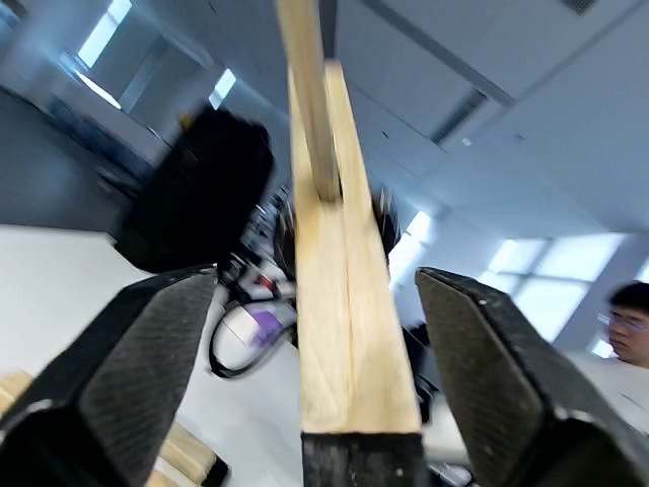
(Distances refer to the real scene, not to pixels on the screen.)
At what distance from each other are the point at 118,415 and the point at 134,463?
0.040ft

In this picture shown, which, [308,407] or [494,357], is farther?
[308,407]

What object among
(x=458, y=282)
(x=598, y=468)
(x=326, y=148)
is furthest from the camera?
(x=326, y=148)

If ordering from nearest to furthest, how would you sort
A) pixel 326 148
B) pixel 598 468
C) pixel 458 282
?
pixel 598 468
pixel 458 282
pixel 326 148

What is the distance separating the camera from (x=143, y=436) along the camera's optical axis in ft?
0.20

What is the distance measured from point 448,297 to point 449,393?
0.02m

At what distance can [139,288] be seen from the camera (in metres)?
0.07

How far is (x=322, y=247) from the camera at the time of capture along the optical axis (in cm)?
11.6

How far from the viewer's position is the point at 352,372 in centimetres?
9.6

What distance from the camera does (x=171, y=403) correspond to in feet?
0.24

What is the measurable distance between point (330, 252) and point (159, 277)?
0.188 ft

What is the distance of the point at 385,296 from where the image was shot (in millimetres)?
103

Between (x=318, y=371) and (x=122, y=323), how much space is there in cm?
5.6

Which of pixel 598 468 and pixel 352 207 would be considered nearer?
pixel 598 468

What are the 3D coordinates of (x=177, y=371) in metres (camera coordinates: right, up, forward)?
(-0.037, -0.028, 0.076)

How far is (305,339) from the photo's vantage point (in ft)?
0.34

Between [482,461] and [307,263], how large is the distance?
0.256ft

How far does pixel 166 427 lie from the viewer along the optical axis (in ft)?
0.24

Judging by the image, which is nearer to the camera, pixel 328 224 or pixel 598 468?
pixel 598 468

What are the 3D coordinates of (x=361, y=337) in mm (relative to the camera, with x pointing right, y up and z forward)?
(12, -26, 104)

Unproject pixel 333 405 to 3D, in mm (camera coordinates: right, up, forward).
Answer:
(2, -42, 88)

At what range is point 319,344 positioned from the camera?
0.340 ft

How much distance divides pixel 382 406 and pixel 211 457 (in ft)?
1.25
